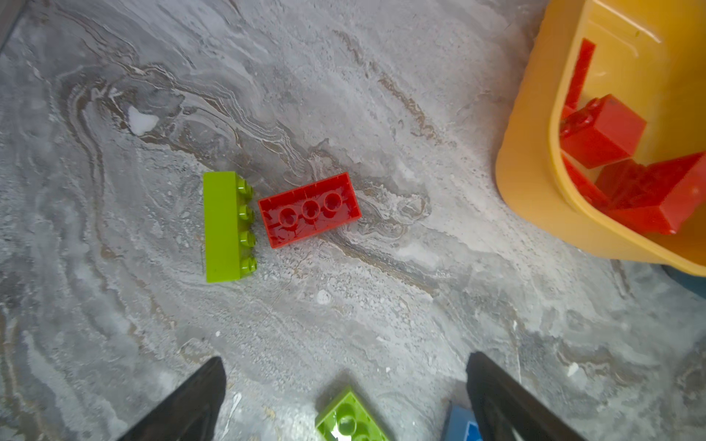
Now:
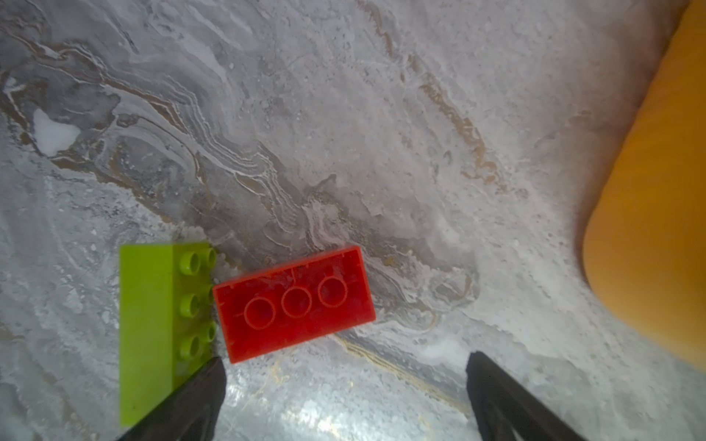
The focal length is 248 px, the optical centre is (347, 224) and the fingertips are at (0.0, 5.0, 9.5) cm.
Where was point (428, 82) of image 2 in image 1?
[383, 77]
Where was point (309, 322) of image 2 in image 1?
[319, 222]
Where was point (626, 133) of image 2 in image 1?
[513, 101]
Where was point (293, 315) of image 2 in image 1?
[308, 217]
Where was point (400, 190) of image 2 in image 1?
[372, 146]
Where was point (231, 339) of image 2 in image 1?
[270, 233]
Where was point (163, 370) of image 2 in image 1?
[234, 250]
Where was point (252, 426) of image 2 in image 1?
[283, 310]
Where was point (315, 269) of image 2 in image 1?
[320, 187]
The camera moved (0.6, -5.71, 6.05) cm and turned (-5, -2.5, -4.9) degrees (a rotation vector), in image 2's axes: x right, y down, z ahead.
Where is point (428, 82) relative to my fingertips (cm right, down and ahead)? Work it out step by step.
In image 1: (383, 77)
Lens distortion: small, but non-square pixels can throw off triangulation
Depth by eye ~ 13.4 cm
Right of the camera ~ 4.4 cm
Down from the camera ~ -7.2 cm
From the fingertips = (right, down, depth) - fingertips = (4.4, -7.2, 13.4) - (0.0, 5.0, 9.5) = (4.4, -12.2, 3.9) cm
Would the fingertips close on that exact spot? no
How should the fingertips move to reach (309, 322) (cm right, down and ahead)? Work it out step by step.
In image 1: (319, 222)
Lens distortion: small
Without the rotation = (319, 222) rotated by (5, 2.5, 4.9) degrees = (331, 198)
Shift in y = 198 - 322 = -124 px
Pixels from centre = 198 - 224 = -26 px
Depth = (focal length * move down - pixels from centre * move ahead) / shift = (248 * (-5.71) - (-26) * 6.05) / (-124) = (-1416.08 - (-157.3)) / (-124) = -1258.78 / (-124) = 10.2 cm
Right of the camera ~ -1.5 cm
Down from the camera ~ 3.8 cm
From the fingertips = (right, down, depth) - fingertips = (-1.5, 3.8, 10.2) - (0.0, 5.0, 9.5) = (-1.5, -1.2, 0.7) cm
Would the fingertips close on that exact spot? maybe
